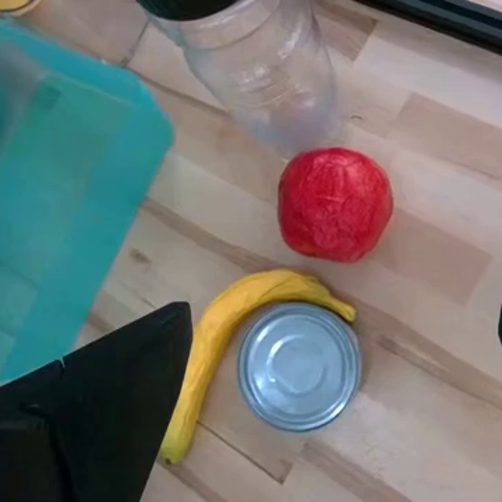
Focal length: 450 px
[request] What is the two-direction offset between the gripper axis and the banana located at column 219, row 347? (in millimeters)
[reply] left by 81 and down by 130
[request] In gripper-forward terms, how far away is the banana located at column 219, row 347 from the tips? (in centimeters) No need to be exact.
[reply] 19
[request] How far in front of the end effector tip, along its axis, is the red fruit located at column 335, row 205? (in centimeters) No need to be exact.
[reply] 17
